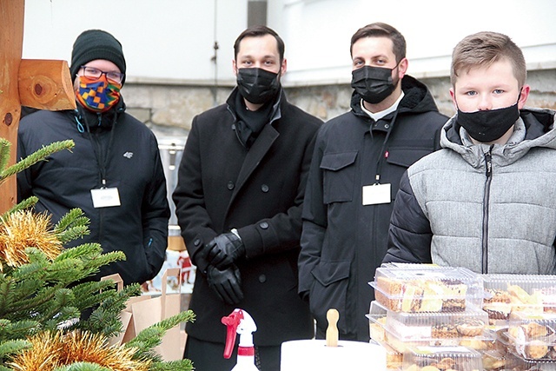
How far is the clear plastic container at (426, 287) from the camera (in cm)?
202.7
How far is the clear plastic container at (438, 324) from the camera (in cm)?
199.5
